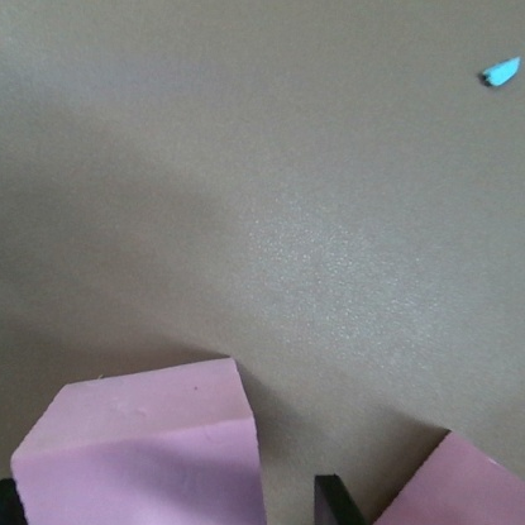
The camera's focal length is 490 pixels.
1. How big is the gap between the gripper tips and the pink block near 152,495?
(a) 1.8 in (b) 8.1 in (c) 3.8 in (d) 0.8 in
(a)
